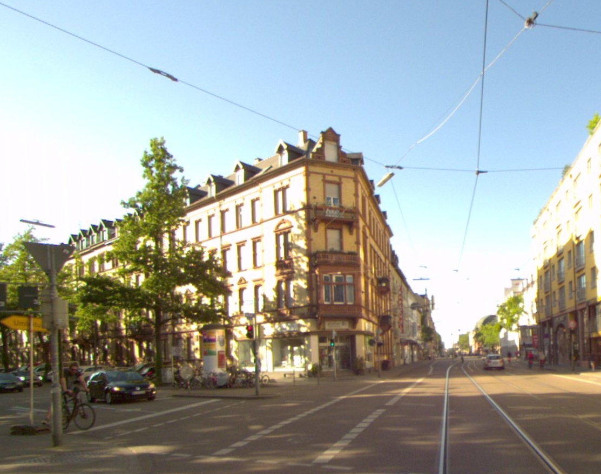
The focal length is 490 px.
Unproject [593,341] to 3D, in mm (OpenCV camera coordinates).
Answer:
(21931, 7174, 32770)

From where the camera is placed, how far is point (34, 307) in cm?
1155

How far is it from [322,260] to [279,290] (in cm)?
529

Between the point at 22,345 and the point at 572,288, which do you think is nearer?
the point at 572,288

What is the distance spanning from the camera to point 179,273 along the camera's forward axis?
38.1 meters

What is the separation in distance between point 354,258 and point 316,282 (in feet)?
11.1

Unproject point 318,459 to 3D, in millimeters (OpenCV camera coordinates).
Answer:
(228, 3611, 7859)

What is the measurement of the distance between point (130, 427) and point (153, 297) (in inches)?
907

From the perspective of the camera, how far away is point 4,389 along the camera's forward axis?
4010 centimetres

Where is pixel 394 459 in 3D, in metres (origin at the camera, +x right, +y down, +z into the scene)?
(1.41, 3.46, 7.26)

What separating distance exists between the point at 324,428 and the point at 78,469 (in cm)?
463

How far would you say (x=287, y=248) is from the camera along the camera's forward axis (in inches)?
1626

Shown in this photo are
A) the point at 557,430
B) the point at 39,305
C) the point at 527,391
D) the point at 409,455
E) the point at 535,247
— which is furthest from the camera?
the point at 535,247

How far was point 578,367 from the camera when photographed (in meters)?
35.0

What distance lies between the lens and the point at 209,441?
10.7m

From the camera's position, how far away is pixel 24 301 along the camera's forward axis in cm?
1149

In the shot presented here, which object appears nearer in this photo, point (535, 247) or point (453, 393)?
point (453, 393)

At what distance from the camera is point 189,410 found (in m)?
18.4

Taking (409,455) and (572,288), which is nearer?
(409,455)

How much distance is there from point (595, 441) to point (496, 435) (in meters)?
1.96

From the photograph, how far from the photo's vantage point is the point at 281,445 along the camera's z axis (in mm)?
9468

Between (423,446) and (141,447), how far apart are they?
6.17 metres

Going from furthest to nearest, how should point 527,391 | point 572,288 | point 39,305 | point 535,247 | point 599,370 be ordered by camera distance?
point 535,247 > point 572,288 > point 599,370 > point 527,391 > point 39,305
